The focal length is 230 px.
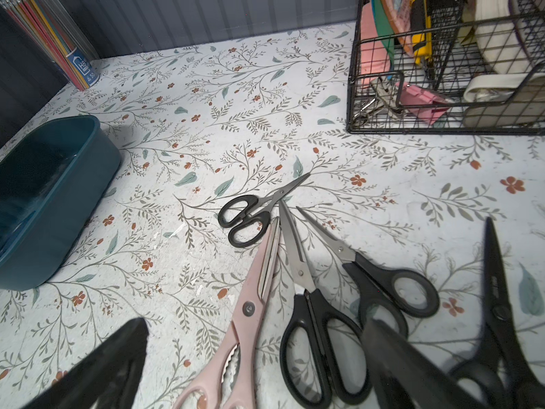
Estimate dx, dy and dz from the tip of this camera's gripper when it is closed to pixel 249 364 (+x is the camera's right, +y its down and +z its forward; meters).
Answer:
(-0.014, 0.074, 0.095)

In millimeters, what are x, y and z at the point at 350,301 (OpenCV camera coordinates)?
(67, 78, 206)

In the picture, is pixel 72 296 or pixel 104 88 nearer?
pixel 72 296

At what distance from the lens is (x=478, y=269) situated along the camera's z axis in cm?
19.9

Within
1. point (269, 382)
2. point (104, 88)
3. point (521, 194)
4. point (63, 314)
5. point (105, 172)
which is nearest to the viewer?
point (269, 382)

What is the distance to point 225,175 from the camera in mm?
309

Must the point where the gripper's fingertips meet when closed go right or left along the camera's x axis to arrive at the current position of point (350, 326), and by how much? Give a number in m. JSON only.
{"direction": "right", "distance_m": 0.068}

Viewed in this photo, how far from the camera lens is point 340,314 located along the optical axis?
0.20m

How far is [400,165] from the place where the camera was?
0.26 m

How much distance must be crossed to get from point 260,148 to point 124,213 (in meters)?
0.21

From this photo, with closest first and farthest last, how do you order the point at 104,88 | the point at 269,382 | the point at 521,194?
the point at 269,382 < the point at 521,194 < the point at 104,88

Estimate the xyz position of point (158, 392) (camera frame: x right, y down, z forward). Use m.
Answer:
(-0.101, 0.154, 0.197)

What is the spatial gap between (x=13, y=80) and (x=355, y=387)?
0.90 m

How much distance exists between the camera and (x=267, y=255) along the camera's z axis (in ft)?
0.78

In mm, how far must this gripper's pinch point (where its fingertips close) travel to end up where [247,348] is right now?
121

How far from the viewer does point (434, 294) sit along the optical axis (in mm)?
191

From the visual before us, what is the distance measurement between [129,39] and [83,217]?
21.54 inches

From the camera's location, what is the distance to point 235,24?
0.50 meters

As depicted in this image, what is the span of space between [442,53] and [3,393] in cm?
64.3

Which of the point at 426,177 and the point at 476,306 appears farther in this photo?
the point at 426,177

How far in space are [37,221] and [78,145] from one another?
7.25 inches

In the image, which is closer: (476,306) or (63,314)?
(476,306)

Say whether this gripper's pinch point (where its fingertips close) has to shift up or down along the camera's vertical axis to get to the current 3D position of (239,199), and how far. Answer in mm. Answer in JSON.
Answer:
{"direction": "up", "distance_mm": 55}

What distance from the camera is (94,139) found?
0.31 meters

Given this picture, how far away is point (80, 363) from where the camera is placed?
2.61 inches

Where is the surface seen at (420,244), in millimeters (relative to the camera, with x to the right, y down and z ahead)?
(133, 34, 217)

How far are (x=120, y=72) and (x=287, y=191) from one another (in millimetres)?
592
